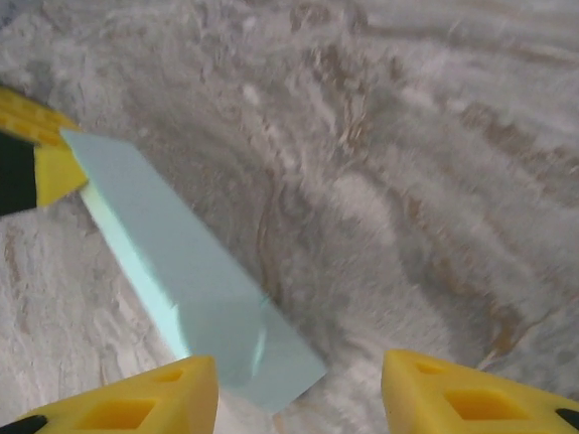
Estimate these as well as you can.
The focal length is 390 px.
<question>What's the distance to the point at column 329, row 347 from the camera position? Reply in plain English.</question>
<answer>The camera sees the point at column 329, row 347 at a depth of 0.255 m.</answer>
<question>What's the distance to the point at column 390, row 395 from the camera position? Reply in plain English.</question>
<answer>The camera sees the point at column 390, row 395 at a depth of 0.087 m.</answer>
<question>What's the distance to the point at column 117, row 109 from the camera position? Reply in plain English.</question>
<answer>The camera sees the point at column 117, row 109 at a depth of 0.421 m.</answer>
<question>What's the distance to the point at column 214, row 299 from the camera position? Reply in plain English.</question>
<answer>The camera sees the point at column 214, row 299 at a depth of 0.153 m.</answer>
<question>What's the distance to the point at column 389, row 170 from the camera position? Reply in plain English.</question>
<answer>The camera sees the point at column 389, row 170 at a depth of 0.308 m.</answer>
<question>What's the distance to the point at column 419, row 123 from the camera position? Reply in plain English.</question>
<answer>The camera sees the point at column 419, row 123 at a depth of 0.323 m.</answer>
